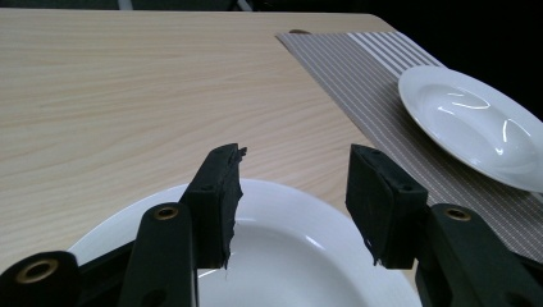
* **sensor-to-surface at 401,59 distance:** 47.9 centimetres.
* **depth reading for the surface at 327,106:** 33.9 centimetres.
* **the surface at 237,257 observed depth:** 18.0 centimetres.
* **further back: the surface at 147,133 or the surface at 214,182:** The surface at 147,133.
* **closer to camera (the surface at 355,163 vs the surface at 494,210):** The surface at 355,163.
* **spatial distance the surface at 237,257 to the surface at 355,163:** 11.9 centimetres.
